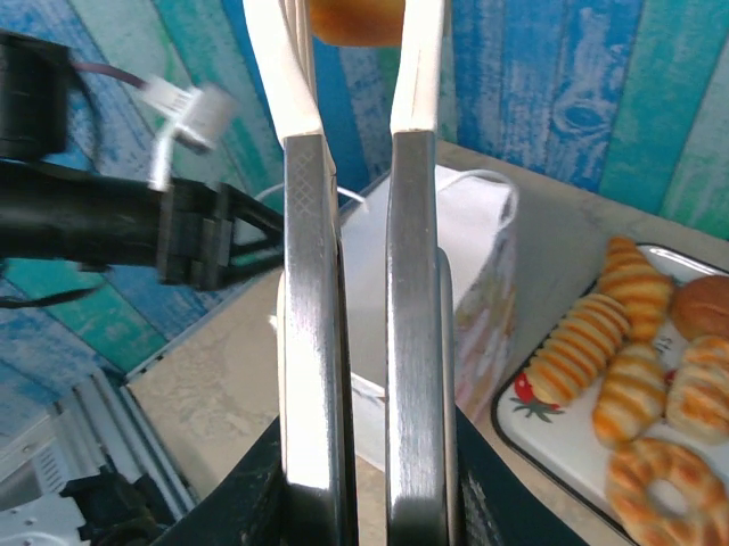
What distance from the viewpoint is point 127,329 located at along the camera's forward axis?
27.23 inches

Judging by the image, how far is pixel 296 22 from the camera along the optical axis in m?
0.087

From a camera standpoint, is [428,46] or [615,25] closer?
[428,46]

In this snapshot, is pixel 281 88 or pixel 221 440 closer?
pixel 281 88

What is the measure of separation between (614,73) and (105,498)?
2.524ft

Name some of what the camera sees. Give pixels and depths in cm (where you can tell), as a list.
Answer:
- ring doughnut (666,495)
- brown bun (704,305): 49.7 cm
- strawberry-print tray (509,429): 49.7 cm

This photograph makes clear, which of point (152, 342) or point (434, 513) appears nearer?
point (434, 513)

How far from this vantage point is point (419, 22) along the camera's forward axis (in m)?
0.077

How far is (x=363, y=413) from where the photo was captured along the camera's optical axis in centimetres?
35.2

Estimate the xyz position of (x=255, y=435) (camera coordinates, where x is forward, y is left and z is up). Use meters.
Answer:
(0.564, 0.138, -0.209)

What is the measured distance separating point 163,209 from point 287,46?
0.223m

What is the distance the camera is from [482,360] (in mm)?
414

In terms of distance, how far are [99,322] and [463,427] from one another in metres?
0.702

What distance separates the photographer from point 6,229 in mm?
241

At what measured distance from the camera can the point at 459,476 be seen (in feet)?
0.236

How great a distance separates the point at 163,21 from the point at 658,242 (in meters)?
0.711

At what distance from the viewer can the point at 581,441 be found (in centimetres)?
47.4

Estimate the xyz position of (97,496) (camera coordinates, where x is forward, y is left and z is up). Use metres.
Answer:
(0.404, 0.244, -0.207)
